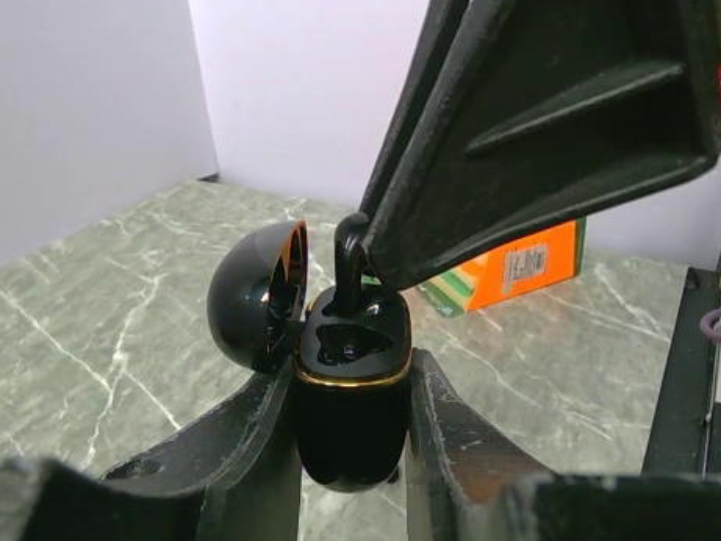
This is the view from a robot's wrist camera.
Point (x=247, y=336) appears at a camera distance of 10.7 cm.
Of point (x=609, y=437) and point (x=249, y=452), the lower depth value goes to point (x=249, y=452).
Point (x=706, y=208) appears at a camera distance of 64.0 cm.
The distance between the camera and point (x=538, y=224) comes out to 14.2 cm.
